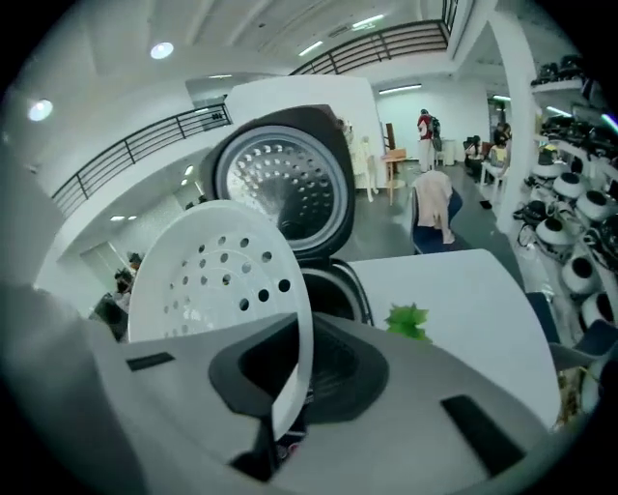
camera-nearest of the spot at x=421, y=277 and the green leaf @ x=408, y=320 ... the green leaf @ x=408, y=320
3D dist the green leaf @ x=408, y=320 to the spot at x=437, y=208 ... 891 millimetres
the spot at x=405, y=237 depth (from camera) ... 1614 millimetres
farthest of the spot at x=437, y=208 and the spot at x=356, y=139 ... the spot at x=356, y=139
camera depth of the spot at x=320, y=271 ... 299 millimetres
